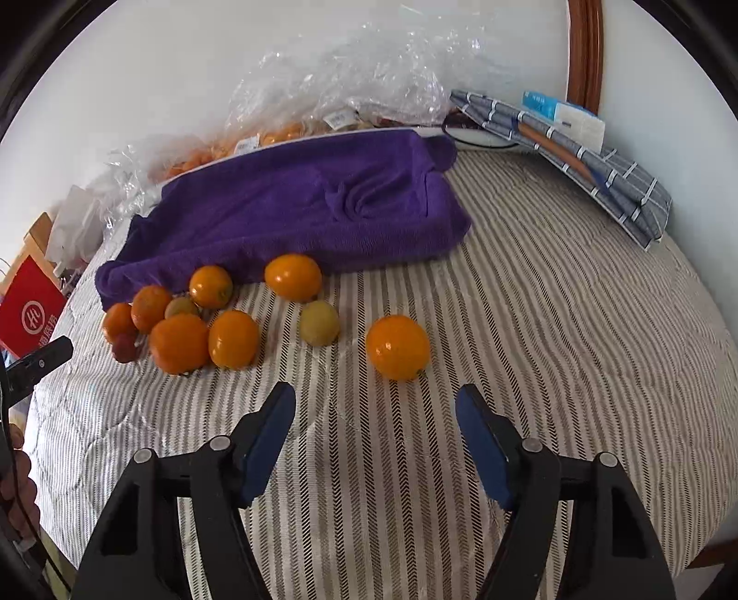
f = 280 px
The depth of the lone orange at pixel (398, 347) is 13.4 centimetres.
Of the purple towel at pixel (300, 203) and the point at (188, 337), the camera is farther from the purple towel at pixel (300, 203).
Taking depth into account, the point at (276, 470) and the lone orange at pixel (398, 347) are 8.8 centimetres apart.
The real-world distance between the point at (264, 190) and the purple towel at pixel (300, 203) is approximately 7.0 centimetres.
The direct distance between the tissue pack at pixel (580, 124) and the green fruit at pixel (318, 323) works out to 41.6 centimetres.
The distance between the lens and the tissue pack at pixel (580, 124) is 24.4 centimetres.
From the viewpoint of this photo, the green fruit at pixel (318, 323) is 15.5 centimetres away.
